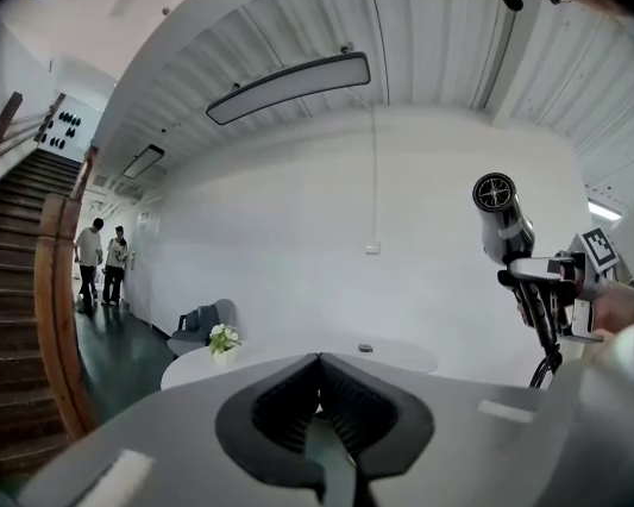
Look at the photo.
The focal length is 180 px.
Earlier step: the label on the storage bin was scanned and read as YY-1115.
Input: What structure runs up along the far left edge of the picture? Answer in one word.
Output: Stairs
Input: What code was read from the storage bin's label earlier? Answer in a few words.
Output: YY-1115
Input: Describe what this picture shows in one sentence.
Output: A wide-angle view past a black gripper shows a white-walled room with a potted plant on a white table, a hair dryer held up at the right, and two people standing near a wooden staircase at the left.
Input: How far does the spot at pixel (x=168, y=354) lie from the point of view of this shot?
Output: 161.6cm
Input: How far does the camera sit from the spot at pixel (x=371, y=232)?
Output: 117.8cm
Input: In terms of depth, which comes first from the camera: the spot at pixel (x=390, y=226) or the table at (x=401, y=352)?
Output: the table at (x=401, y=352)
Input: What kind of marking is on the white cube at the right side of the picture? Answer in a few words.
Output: A black-and-white square marker
